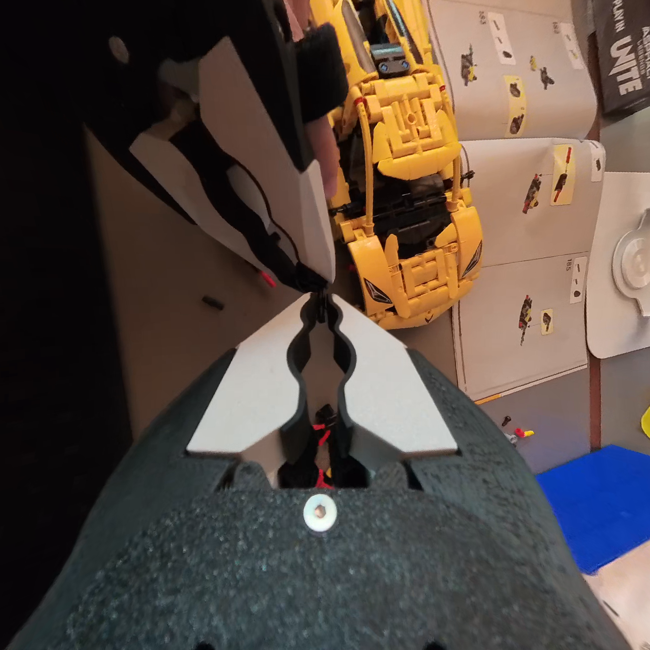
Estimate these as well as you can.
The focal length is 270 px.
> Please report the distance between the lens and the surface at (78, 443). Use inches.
I'd estimate 7.0 in.
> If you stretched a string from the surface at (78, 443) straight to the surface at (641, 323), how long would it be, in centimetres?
It comes to 61.4 cm.
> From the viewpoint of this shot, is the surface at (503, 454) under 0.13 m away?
yes
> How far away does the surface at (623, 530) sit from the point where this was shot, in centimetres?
23.1 cm from the camera.
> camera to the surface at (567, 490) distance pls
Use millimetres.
I'd say 292 mm.
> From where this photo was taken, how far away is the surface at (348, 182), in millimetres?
The surface at (348, 182) sits about 201 mm away.
